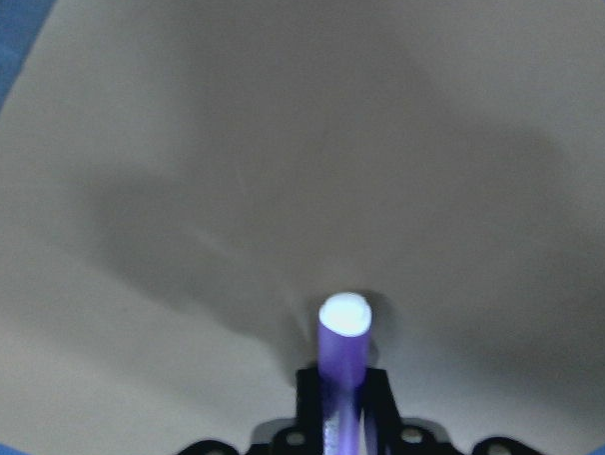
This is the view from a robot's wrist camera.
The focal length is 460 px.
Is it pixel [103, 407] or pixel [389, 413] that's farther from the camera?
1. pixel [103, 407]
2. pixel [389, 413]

1. pixel [103, 407]

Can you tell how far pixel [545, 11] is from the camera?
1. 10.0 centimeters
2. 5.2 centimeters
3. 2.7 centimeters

1. 10.0 centimeters

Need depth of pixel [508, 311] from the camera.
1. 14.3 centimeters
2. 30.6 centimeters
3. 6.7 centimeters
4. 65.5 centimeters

1. 14.3 centimeters

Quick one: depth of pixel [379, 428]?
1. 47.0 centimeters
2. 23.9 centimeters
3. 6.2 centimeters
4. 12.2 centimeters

4. 12.2 centimeters

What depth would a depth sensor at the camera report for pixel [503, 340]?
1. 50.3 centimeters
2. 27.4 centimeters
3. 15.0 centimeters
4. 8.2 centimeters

3. 15.0 centimeters

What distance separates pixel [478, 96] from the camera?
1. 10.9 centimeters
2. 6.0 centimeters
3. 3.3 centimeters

1. 10.9 centimeters

